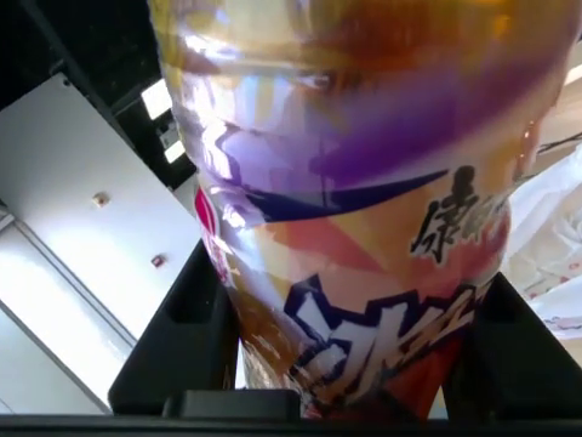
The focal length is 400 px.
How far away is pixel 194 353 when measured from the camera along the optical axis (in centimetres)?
7.2

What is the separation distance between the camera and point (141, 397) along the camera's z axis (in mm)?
64

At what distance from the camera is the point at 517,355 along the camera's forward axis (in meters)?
0.073

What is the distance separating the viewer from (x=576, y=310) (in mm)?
395

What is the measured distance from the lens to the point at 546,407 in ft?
0.209

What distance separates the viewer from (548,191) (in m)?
0.564

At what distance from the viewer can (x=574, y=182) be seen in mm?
542

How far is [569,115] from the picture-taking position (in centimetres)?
74.2
